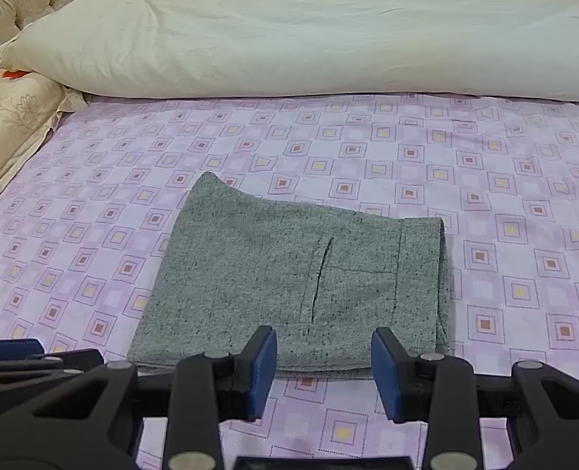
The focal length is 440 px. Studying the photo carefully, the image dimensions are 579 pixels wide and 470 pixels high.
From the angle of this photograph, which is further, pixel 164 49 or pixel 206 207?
pixel 164 49

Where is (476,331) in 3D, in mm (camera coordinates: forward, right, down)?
(372, 171, 90)

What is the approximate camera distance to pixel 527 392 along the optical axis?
72 mm

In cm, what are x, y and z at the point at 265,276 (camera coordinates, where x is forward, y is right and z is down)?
(42.1, -2.3, 4.0)

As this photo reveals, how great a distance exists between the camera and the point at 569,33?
23.05 inches

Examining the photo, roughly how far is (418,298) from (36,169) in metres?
0.703

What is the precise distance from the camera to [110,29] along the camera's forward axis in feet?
2.935

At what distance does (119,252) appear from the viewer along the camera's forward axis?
52.4 cm

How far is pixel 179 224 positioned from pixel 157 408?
436 mm

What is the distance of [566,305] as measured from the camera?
0.365 m

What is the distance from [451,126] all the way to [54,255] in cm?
58.9

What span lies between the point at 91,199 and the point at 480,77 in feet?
2.069

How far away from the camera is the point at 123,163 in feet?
2.185

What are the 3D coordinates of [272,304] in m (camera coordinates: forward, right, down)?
(0.394, -0.016, 0.063)

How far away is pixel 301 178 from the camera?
1.844 ft

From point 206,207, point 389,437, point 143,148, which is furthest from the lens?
point 143,148

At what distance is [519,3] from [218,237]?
71.6cm

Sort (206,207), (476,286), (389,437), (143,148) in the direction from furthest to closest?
1. (143,148)
2. (206,207)
3. (476,286)
4. (389,437)

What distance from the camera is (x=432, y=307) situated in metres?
0.364

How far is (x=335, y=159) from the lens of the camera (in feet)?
1.900

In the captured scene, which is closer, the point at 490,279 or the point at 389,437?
the point at 389,437

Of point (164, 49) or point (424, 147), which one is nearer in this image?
point (424, 147)

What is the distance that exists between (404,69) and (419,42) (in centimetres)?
5.7
